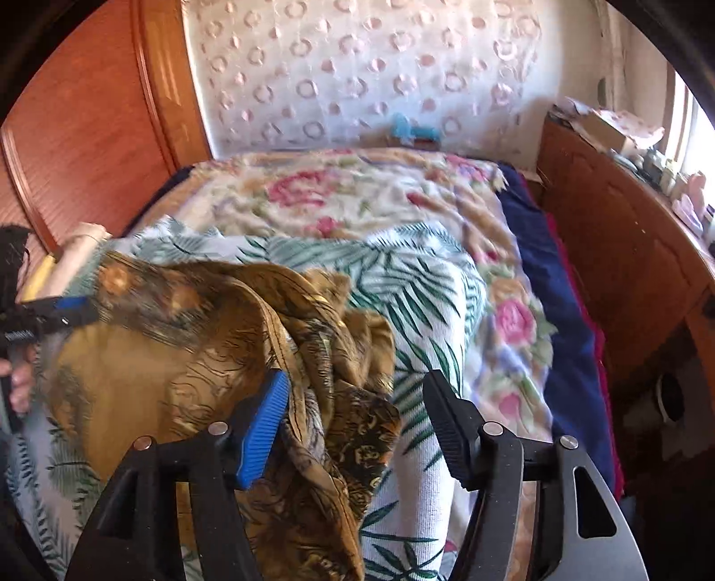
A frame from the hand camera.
Question: Along the viewing direction, how far away is the spot at (493, 99)?
Answer: 122.4 centimeters.

Question: What's the camera depth reading for the spot at (578, 190)?
Answer: 103.7 centimeters.

Question: The spot at (419, 164) is it farther from camera than the spot at (496, 148)? Write 1 for yes and 0 for no.
Answer: 0

Question: Give me the range from the camera to the spot at (253, 413).
Answer: 8.1 centimeters.

Question: Say which is nearer to the lens: the spot at (553, 222) or the spot at (369, 75).
Answer: The spot at (553, 222).

Question: What's the straight distance from the spot at (496, 148) over to the spot at (553, 222)?
Answer: 101.2 centimeters.

Question: Distance from the spot at (493, 99) to the spot at (369, 75)?
Answer: 79.0 centimeters.

